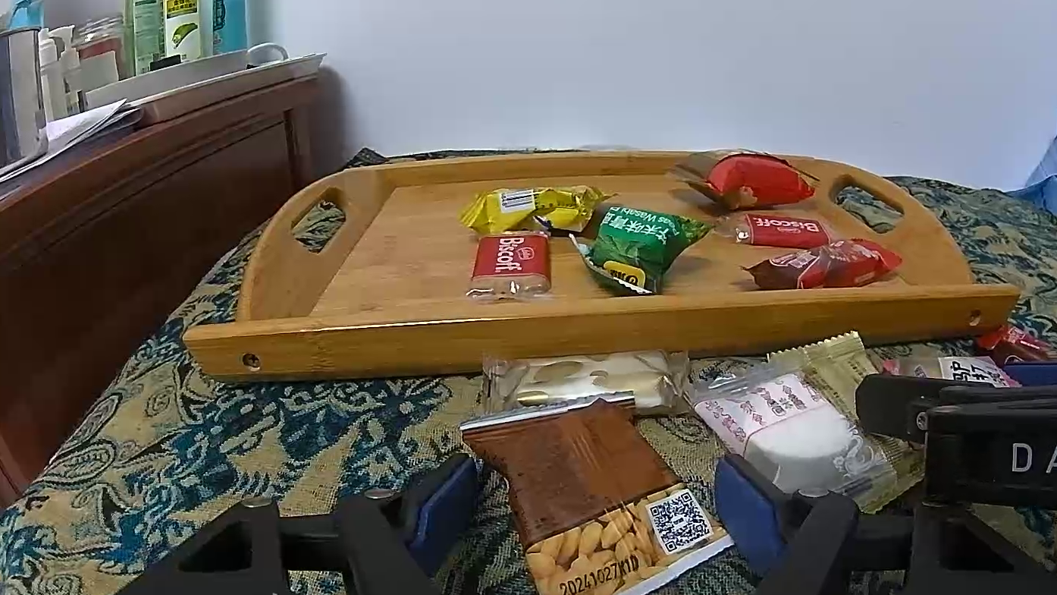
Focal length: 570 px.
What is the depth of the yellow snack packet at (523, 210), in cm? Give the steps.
Real size ≈ 7.1 cm
Edges: (462, 212), (595, 208)
Size in pixels = √((595 - 462)² + (212 - 208)²) = 133 px
Distance = focal length · real size / size in pixels = 570 · 7.1 / 133 = 30.4 cm
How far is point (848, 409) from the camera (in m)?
0.166
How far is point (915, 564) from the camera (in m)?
0.069
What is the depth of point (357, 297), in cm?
24.6
